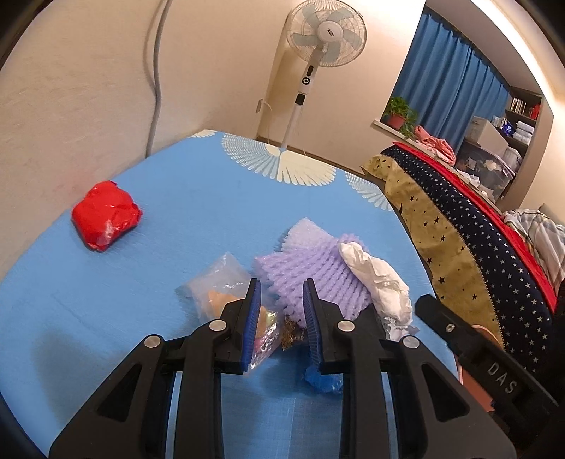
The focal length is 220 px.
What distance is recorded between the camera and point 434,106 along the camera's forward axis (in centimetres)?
158.9

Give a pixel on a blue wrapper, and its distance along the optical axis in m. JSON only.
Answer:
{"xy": [323, 381], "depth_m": 0.108}

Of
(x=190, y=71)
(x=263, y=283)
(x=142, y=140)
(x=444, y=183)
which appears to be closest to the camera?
(x=263, y=283)

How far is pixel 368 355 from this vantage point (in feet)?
0.200

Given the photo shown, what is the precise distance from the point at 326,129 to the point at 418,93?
1.301m

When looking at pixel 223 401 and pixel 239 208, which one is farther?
pixel 239 208

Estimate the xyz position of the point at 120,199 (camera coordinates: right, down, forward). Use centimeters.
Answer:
(-16.7, -3.2, 17.7)

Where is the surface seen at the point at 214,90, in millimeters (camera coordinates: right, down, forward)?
(-171, -352, 448)

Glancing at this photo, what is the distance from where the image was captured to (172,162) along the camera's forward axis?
0.989 ft

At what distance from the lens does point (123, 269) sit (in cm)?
15.1

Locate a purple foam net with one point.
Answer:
(311,261)

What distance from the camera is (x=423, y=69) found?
4.569ft

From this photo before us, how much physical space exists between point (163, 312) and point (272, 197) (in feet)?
0.748

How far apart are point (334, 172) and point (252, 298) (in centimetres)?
43.4

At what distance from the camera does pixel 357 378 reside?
5.2 cm

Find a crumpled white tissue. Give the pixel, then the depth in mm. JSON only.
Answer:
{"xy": [374, 279], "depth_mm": 170}

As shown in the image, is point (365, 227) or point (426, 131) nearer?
point (365, 227)

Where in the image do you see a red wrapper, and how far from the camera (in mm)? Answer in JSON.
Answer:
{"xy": [106, 215], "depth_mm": 154}

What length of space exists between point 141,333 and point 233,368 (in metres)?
0.102

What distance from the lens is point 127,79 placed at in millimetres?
165

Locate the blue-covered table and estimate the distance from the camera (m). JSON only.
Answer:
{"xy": [177, 212], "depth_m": 0.229}

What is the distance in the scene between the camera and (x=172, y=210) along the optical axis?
229 mm
